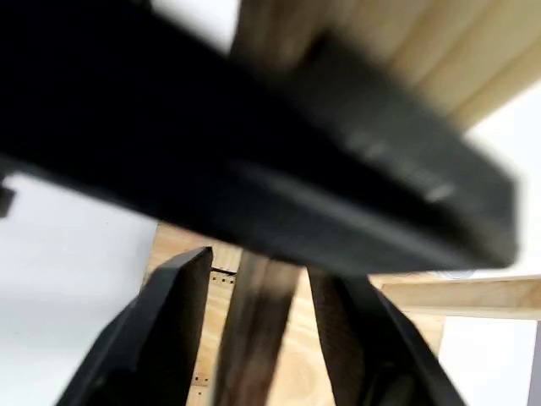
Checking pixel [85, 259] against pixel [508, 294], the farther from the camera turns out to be pixel [85, 259].
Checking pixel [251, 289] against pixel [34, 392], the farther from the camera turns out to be pixel [34, 392].
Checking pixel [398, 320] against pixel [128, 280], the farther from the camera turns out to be pixel [128, 280].
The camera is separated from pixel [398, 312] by 7 cm.
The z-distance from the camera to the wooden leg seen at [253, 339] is 8 cm.
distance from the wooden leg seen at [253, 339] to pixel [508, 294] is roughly 12 cm
